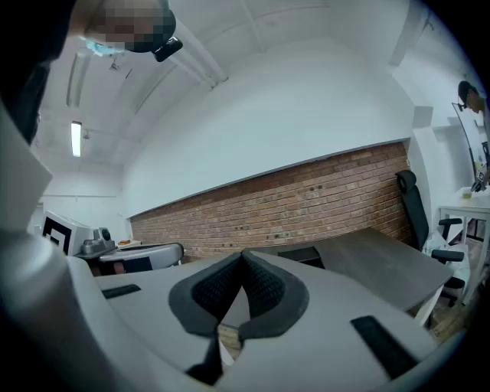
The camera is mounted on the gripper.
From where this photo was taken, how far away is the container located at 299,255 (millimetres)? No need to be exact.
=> Approximately 584 millimetres
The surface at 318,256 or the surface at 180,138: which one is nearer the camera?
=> The surface at 318,256
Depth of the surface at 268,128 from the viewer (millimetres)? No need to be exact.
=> Approximately 893 millimetres
